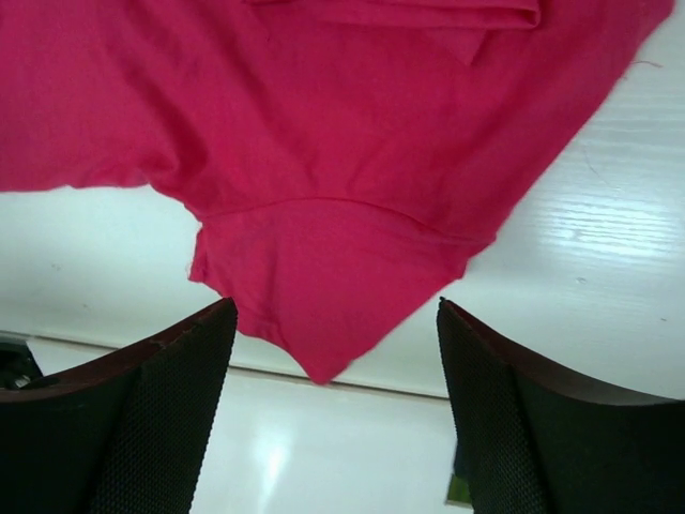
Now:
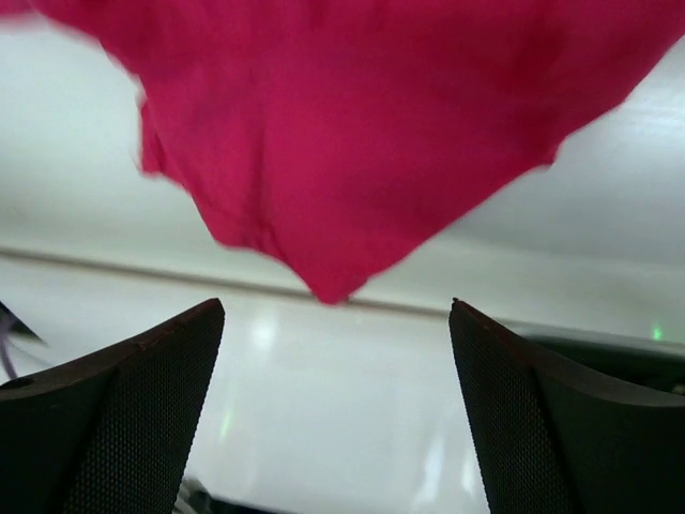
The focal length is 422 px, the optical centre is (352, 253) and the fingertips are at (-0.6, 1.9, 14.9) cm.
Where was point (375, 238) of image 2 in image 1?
[351, 331]
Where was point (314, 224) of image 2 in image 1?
[309, 318]
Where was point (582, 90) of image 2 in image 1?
[469, 232]
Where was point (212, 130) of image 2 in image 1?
[243, 254]
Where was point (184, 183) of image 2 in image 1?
[219, 287]
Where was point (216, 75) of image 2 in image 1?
[250, 221]
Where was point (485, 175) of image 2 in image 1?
[419, 285]
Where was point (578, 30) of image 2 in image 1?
[458, 202]
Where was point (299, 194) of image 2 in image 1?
[299, 296]
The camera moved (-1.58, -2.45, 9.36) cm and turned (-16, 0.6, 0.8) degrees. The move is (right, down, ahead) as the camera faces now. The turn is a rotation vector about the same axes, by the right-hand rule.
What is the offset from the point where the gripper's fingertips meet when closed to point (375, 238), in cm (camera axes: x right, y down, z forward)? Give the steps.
Same point in image 1: (351, 331)
Lens distortion: small
With the camera's turn undone = (351, 331) rotated by (16, -0.6, -0.8) degrees = (347, 212)
Parallax in x = 347 − 375 = -28 px
Pixels from centre = 347 − 352 = -5 px
Depth = (focal length × move right − pixels from centre × move ahead) ÷ parallax = (422 × (-1.58) − (-5) × 9.36) ÷ (-28) = (-666.76 − (-46.8)) ÷ (-28) = -619.96 ÷ (-28) = 22.1 cm
Right of the camera = (x − centre x) × depth ÷ focal length = (375 − 352) × 22.1 ÷ 422 = 1.2 cm
Down from the camera = (y − centre y) × depth ÷ focal length = (238 − 253) × 22.1 ÷ 422 = -0.8 cm
From the fingertips = (right, down, depth) − fingertips = (1.2, -0.8, 22.1) − (-0.6, 1.9, 14.9) = (1.8, -2.7, 7.2) cm
If I closed now, would that point be between the fingertips? no
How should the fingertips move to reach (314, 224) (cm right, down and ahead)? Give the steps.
Same point in image 1: (309, 318)
Lens distortion: small
With the camera's turn undone = (309, 318) rotated by (16, -0.6, -0.8) degrees = (305, 200)
Parallax in y = 200 − 224 = -24 px
Pixels from centre = 200 − 253 = -53 px
Depth = (focal length × move down − pixels from centre × move ahead) ÷ parallax = (422 × (-2.45) − (-53) × 9.36) ÷ (-24) = (-1033.9 − (-496.08)) ÷ (-24) = -537.82 ÷ (-24) = 22.4 cm
Right of the camera = (x − centre x) × depth ÷ focal length = (314 − 352) × 22.4 ÷ 422 = -2.0 cm
Down from the camera = (y − centre y) × depth ÷ focal length = (224 − 253) × 22.4 ÷ 422 = -1.5 cm
From the fingertips = (right, down, depth) − fingertips = (-2.0, -1.5, 22.4) − (-0.6, 1.9, 14.9) = (-1.4, -3.4, 7.5) cm
If I closed now, would that point be between the fingertips? no
